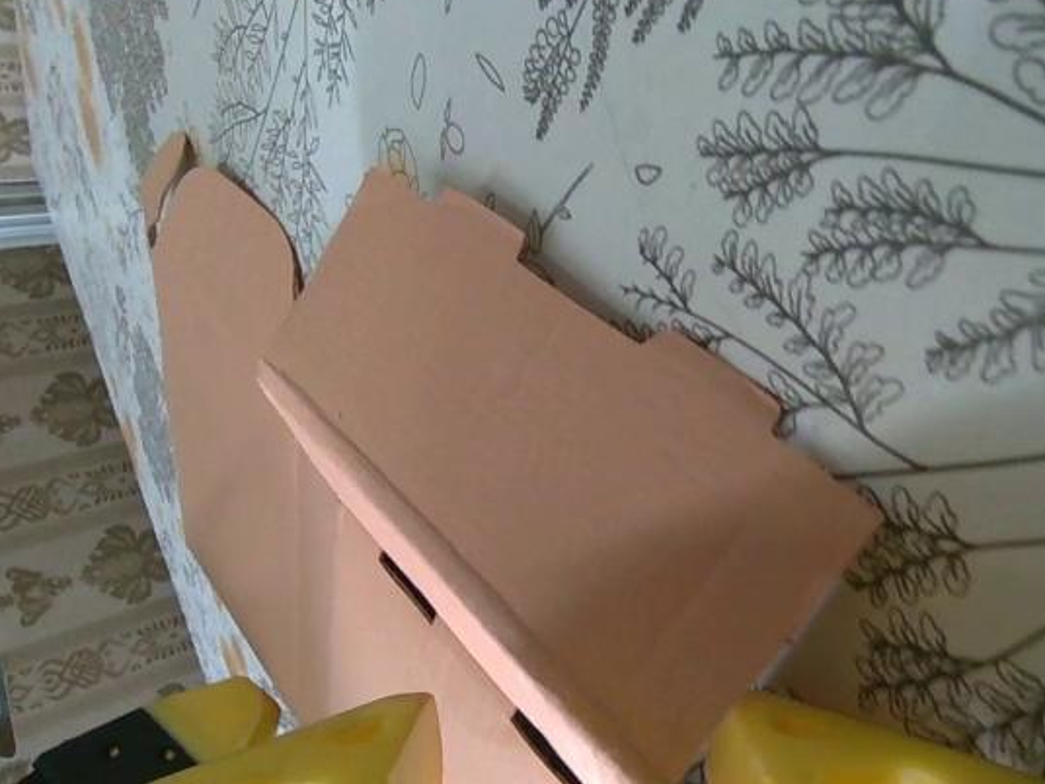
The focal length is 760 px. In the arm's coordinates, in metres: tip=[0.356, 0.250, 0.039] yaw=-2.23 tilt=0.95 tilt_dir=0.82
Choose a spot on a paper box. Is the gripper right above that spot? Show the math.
Paper box: pixel (517, 513)
Going straight down, the gripper lands at: (574, 730)
Error right in the picture ≈ -0.017 m
Error up in the picture ≈ 0.021 m
Picture right, in the arm's axes = (cos(yaw), sin(yaw)) = (cos(-2.23), sin(-2.23)) = (-0.612, -0.790)
Picture up, in the arm's axes = (-sin(yaw), cos(yaw)) = (0.790, -0.612)
Move = error right × picture right + error up × picture up = -0.017 × (-0.612, -0.790) + 0.021 × (0.790, -0.612) = (0.027, 0.001) m
New position = tip + move = (0.356, 0.250) + (0.027, 0.001) = (0.383, 0.251) m
Distance to move = √(0.027² + 0.001²) = 0.027 m
Lined up (within 0.02 m)? 0.027 ≥ 0.02, so no
